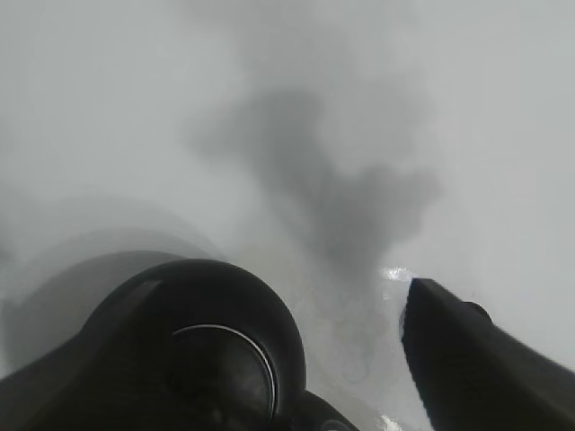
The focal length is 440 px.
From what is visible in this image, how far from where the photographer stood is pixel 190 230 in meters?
0.339

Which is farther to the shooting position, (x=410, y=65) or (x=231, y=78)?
(x=410, y=65)

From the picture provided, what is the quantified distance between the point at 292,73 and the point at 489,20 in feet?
0.708

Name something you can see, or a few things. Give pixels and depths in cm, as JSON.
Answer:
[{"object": "kettle", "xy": [193, 349], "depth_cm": 23.8}]

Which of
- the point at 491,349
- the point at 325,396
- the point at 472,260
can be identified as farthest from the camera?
the point at 472,260

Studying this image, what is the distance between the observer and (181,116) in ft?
1.131

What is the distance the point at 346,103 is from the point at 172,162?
0.157 metres

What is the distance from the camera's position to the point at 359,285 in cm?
37.3

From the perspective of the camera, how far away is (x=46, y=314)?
307 mm

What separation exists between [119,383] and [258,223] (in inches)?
10.54

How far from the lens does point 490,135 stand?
42.7 cm

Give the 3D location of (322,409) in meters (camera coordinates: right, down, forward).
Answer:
(0.025, 0.141, 0.295)

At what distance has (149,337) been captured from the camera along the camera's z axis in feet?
0.336

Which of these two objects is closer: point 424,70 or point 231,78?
point 231,78

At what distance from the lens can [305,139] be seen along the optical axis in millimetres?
372

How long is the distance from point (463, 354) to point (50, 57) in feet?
1.107

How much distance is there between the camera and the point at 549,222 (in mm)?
436

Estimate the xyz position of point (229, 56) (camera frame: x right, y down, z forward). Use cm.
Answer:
(-4.6, -11.3, 36.0)
